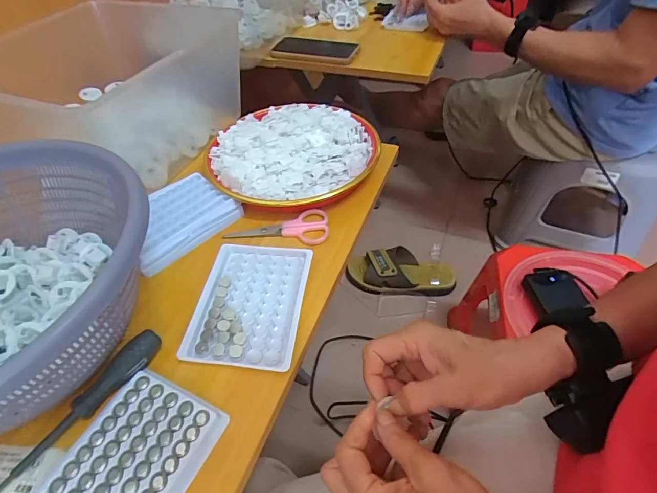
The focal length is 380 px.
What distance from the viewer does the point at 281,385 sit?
0.305m

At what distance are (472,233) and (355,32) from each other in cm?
61.0

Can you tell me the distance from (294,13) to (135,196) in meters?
0.740

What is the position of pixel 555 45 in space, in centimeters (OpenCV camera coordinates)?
(36.8, -32.8, 64.2)

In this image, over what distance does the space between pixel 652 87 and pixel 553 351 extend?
63.4 cm

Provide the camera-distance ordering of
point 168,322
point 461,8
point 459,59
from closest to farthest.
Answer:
point 168,322
point 461,8
point 459,59

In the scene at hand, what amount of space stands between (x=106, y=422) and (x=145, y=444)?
3.9cm

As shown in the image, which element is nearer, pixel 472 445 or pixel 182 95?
pixel 472 445

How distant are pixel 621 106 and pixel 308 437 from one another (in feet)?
2.732

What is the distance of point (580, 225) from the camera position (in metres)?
1.163

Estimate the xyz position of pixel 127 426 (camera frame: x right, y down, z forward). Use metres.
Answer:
(-0.152, 0.135, 0.282)

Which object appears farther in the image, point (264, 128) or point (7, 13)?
point (7, 13)

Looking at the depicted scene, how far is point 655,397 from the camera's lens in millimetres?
235

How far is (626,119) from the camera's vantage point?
70.9cm

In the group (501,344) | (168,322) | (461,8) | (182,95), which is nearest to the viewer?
(501,344)

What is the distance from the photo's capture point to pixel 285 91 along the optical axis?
1.177m

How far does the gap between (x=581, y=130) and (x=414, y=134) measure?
659 mm

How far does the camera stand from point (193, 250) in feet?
1.353

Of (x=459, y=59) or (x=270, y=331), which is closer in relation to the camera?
(x=270, y=331)

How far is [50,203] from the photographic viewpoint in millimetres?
396

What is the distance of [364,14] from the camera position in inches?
33.72

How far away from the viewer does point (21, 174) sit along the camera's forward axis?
1.233ft

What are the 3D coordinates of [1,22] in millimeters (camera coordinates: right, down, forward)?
(-573, -393, 646)
